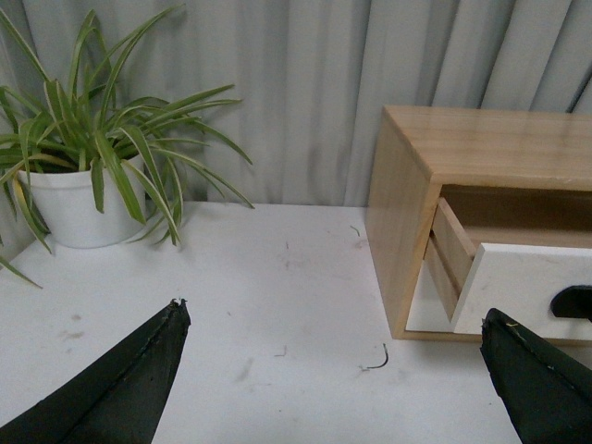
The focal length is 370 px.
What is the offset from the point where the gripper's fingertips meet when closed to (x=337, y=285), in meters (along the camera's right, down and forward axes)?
(0.049, 0.060, 0.417)

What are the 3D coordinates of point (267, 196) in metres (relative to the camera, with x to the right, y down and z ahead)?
(-0.054, -0.060, 0.714)

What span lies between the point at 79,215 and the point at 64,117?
13.4cm

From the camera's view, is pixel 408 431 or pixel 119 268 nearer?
pixel 408 431

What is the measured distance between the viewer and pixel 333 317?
0.464 metres

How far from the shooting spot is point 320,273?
543mm

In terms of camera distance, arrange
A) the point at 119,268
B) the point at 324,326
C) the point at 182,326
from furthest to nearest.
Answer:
the point at 119,268
the point at 324,326
the point at 182,326

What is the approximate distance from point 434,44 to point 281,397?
52.9 cm

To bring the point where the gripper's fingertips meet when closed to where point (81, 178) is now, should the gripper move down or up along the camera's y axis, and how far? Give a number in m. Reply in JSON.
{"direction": "up", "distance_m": 0.087}

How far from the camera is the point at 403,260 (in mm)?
397

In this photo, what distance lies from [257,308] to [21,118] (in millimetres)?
436

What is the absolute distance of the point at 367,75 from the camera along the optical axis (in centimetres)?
56.3

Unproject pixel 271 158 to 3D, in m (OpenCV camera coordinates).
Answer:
(-0.044, -0.124, 0.669)

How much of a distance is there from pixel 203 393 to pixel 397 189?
12.11 inches

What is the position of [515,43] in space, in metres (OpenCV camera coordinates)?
(0.320, -0.267, 0.532)

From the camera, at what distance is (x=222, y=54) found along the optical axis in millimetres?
567

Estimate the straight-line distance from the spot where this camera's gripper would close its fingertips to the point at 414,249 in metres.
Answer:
0.285

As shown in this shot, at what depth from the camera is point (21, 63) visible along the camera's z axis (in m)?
0.513

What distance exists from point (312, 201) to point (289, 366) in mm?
379

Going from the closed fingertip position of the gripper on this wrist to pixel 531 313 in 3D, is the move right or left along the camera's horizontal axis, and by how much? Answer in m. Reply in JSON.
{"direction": "right", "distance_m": 0.163}

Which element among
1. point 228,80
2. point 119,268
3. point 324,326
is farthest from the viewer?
point 228,80

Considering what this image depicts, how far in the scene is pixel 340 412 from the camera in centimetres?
35.4

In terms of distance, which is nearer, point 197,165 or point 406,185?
point 406,185

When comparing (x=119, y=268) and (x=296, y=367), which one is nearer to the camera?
(x=296, y=367)

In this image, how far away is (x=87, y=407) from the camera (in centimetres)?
6.3

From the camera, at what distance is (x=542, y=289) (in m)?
0.256

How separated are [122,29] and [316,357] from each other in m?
0.551
